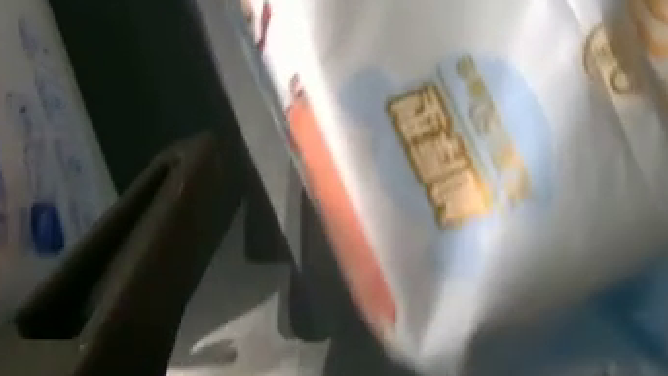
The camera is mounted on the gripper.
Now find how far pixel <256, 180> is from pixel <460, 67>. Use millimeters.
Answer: About 111 mm
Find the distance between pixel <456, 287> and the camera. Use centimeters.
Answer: About 7.5 cm
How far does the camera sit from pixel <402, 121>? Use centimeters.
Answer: About 7.7 cm
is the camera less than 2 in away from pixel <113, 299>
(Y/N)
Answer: N
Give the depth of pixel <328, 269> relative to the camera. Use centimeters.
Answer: About 17.8 cm
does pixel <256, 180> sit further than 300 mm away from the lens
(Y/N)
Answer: N
